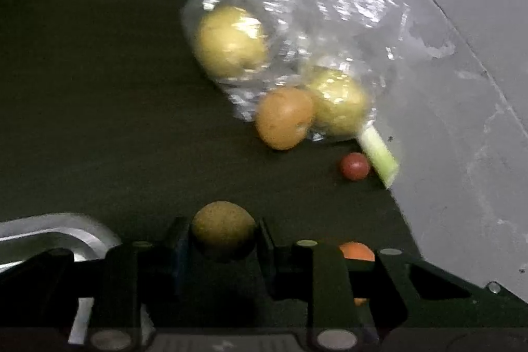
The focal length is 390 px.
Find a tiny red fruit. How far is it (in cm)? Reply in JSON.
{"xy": [355, 167], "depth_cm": 31.2}
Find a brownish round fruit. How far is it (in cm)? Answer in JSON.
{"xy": [286, 111], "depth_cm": 28.6}
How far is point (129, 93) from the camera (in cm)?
28.6
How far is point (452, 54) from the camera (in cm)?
26.7
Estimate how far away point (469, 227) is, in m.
0.269
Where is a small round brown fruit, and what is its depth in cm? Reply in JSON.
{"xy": [222, 225], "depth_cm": 15.2}
